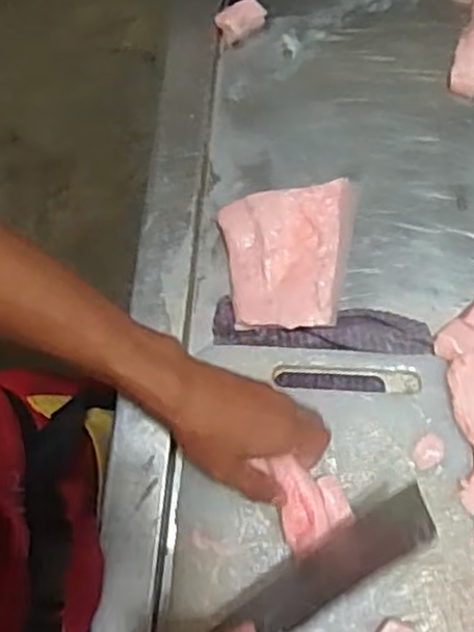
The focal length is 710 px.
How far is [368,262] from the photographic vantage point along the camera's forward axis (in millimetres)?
651

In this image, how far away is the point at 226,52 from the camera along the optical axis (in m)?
0.72

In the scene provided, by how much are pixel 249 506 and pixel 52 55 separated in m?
1.43

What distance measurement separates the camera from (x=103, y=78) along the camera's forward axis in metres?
1.66

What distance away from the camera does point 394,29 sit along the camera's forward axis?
718mm

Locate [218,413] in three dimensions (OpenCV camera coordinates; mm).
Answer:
(-12, 66, 495)

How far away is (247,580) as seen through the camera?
1.872 feet

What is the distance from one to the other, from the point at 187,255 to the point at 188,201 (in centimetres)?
5.1

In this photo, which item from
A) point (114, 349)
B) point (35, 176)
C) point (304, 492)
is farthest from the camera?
point (35, 176)

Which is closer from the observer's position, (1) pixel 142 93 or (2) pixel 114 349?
(2) pixel 114 349

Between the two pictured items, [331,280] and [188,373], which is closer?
[188,373]

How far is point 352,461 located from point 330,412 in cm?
4.4

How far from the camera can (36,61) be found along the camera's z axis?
1693mm

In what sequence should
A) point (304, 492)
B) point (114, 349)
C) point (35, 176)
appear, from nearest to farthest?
point (114, 349)
point (304, 492)
point (35, 176)

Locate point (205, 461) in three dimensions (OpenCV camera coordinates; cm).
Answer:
(-2.2, 10.0, 50.9)

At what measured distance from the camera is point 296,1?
0.73 metres

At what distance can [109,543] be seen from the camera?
0.58 meters

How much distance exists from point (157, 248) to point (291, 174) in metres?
0.15

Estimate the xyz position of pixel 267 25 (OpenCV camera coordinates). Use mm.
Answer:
(31, -301, 721)

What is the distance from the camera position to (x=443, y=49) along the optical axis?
703 mm

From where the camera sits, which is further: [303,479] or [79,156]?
[79,156]

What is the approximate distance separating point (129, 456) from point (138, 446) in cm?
1.1
